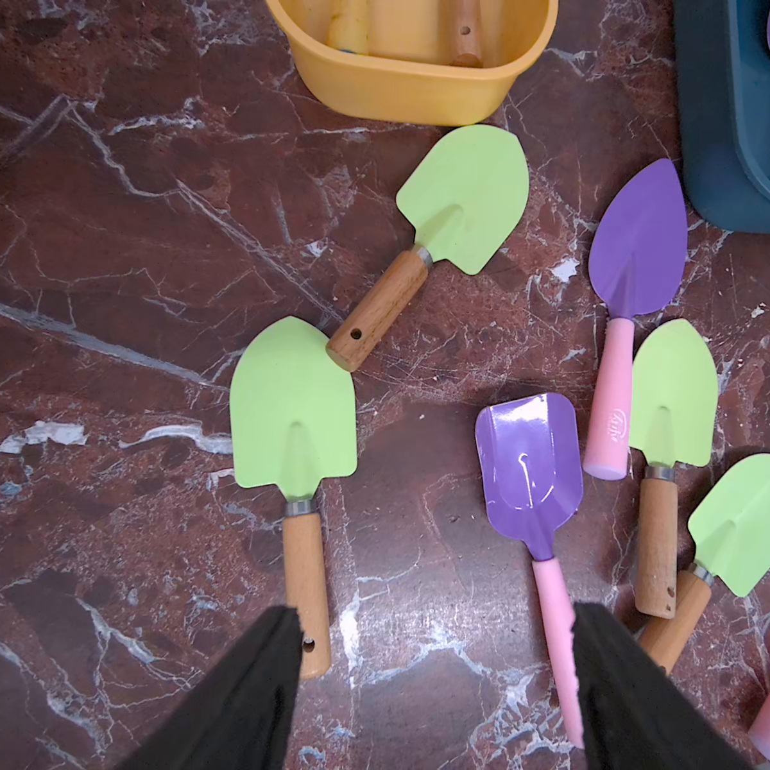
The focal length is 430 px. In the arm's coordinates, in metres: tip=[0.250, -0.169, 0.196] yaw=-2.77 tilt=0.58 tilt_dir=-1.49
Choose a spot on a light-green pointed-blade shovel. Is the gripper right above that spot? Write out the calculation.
Light-green pointed-blade shovel: at (292, 394)
Where the gripper would land: (381, 491)
Gap right in the image ≈ -0.056 m
Gap up in the image ≈ 0.058 m
Image right, in the arm's axes = (cos(yaw), sin(yaw)) = (cos(-2.77), sin(-2.77)) = (-0.932, -0.363)
Image up, in the arm's axes = (-sin(yaw), cos(yaw)) = (0.363, -0.932)
Move = gap right * image right + gap up * image up = -0.056 * (-0.932, -0.363) + 0.058 * (0.363, -0.932) = (0.073, -0.034) m
Target = tip + move = (0.250, -0.169) + (0.073, -0.034) = (0.323, -0.203) m
Length of the move = sqrt(0.073^2 + (-0.034)^2) = 0.081 m
Lined up (within 0.02 m)? 0.081 >= 0.02, so no
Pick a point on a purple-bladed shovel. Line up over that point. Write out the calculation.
Purple-bladed shovel: at (523, 431)
Where the gripper would land: (381, 491)
Gap right in the image ≈ 0.089 m
Gap up in the image ≈ 0.036 m
Image right, in the arm's axes = (cos(yaw), sin(yaw)) = (cos(-2.77), sin(-2.77)) = (-0.932, -0.363)
Image up, in the arm's axes = (-sin(yaw), cos(yaw)) = (0.363, -0.932)
Move = gap right * image right + gap up * image up = 0.089 * (-0.932, -0.363) + 0.036 * (0.363, -0.932) = (-0.070, -0.066) m
Target = tip + move = (0.250, -0.169) + (-0.070, -0.066) = (0.180, -0.235) m
Length of the move = sqrt((-0.070)^2 + (-0.066)^2) = 0.096 m
Already lined up (within 0.02 m)? 0.096 >= 0.02, so no
